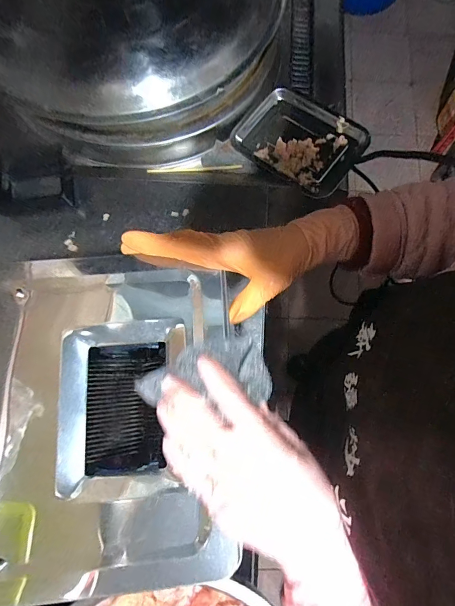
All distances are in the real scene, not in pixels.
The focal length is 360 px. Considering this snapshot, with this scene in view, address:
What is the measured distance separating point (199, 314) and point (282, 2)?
767 mm

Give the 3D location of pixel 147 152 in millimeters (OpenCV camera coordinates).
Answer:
(-154, -316, 781)

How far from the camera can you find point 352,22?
2047 millimetres

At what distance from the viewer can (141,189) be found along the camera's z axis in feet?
2.45

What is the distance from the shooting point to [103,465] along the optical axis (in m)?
0.36

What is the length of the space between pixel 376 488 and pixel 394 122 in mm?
2268

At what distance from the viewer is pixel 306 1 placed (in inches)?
35.81

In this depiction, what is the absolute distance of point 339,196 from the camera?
69.0cm

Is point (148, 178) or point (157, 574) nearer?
point (157, 574)

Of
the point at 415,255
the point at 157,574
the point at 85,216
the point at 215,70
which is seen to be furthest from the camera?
the point at 85,216

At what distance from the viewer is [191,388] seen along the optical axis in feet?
0.98

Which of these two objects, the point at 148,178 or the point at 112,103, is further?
the point at 148,178

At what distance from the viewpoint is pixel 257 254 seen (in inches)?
12.81

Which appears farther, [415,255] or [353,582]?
[415,255]

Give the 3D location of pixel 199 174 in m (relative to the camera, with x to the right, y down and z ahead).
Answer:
(-0.047, -0.267, 0.753)

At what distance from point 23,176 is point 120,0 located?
0.35 m

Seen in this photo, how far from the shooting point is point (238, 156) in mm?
754

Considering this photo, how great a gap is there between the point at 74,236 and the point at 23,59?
29.9 cm

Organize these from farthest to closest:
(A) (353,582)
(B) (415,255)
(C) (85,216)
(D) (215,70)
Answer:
(C) (85,216)
(D) (215,70)
(B) (415,255)
(A) (353,582)

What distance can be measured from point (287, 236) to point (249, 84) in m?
0.61

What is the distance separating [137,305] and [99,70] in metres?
0.50

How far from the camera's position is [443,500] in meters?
0.16

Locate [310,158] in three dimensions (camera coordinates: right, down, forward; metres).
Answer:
(0.182, -0.303, 0.724)
